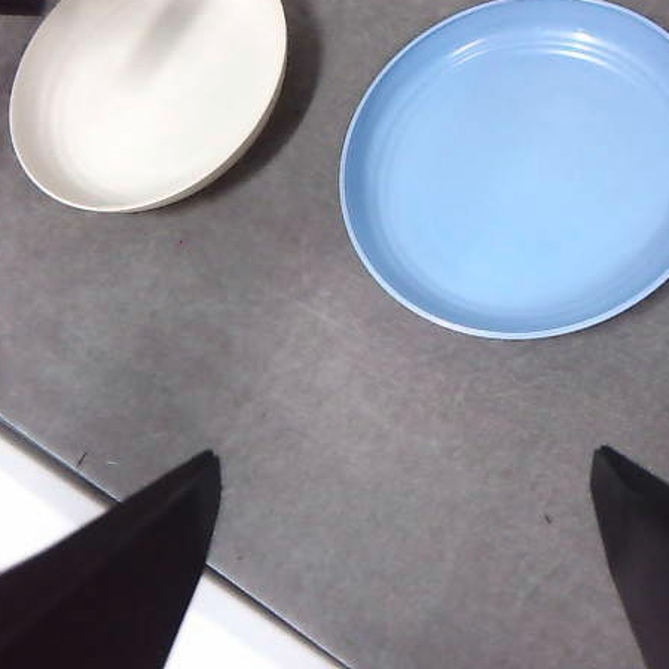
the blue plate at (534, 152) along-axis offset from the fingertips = 0.280 m
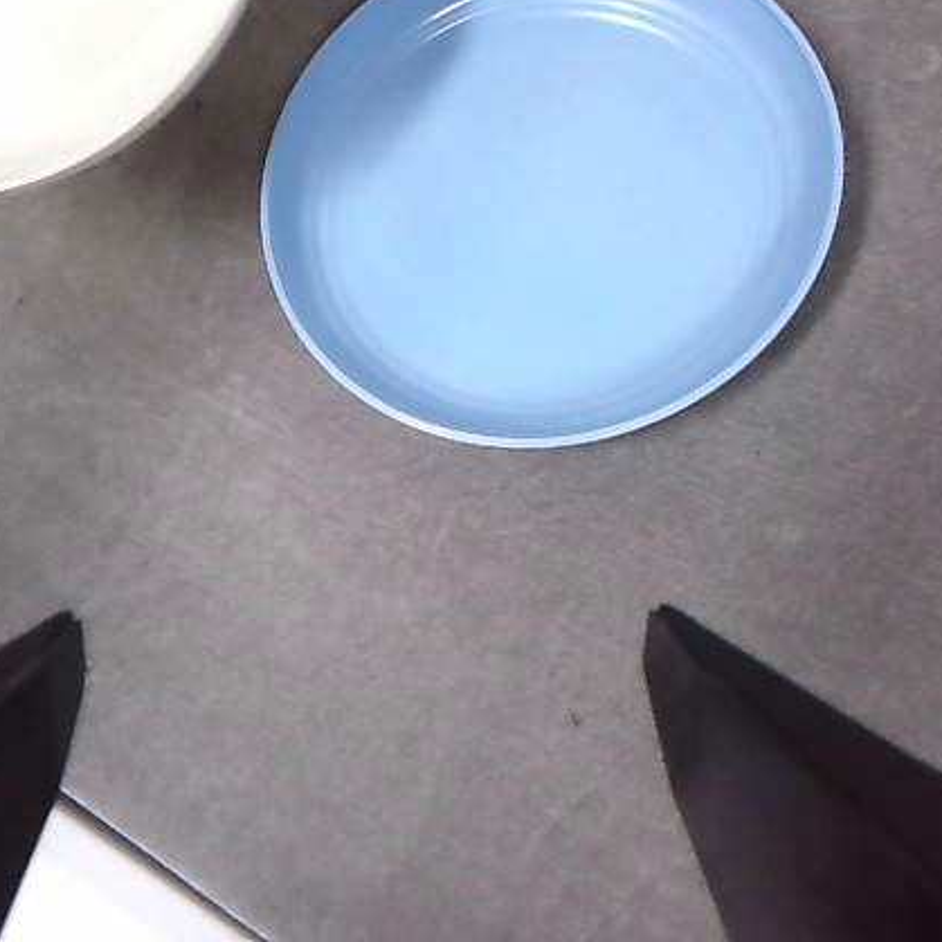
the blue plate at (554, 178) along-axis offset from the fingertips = 0.277 m
